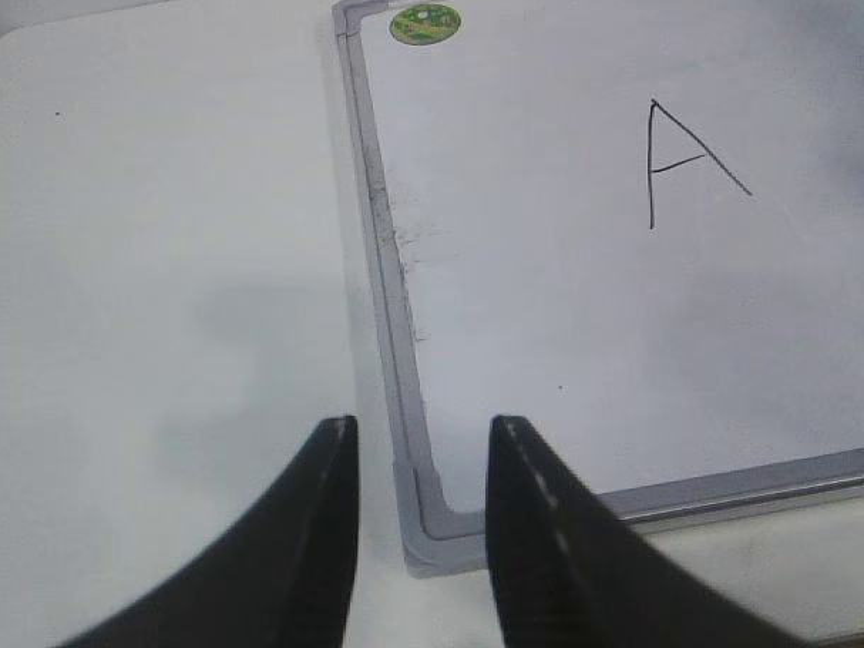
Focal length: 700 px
Operator check: the board at (x=551, y=306) left or right of TCP? Answer in JSON. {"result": "right"}
find the forward offset of the board at (x=551, y=306) from the fingertips along the gripper's axis
I need it in m. Answer in JSON. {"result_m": 0.239}
